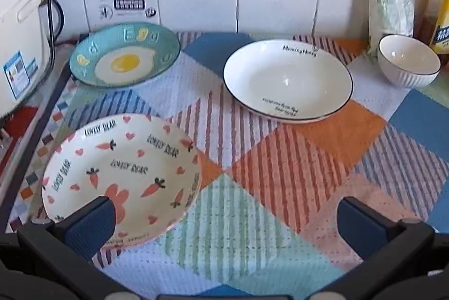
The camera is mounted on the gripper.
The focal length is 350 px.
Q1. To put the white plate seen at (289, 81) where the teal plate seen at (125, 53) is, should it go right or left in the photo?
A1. left

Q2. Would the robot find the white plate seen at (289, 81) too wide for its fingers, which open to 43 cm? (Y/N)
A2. N

